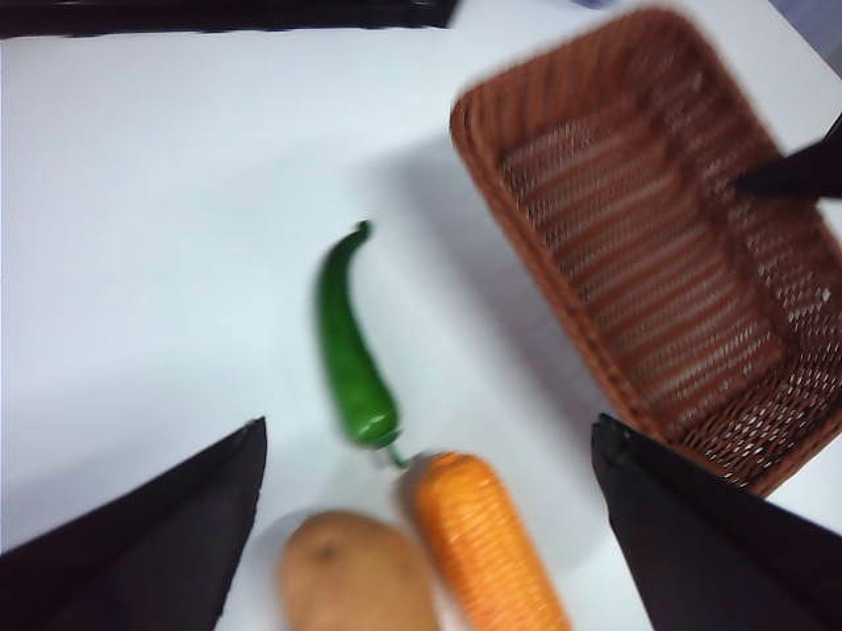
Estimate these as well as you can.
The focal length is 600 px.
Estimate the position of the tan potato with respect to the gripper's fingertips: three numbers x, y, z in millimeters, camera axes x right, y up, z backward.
-33, -81, -116

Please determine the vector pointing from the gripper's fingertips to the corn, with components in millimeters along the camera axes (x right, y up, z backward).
16, -68, -160

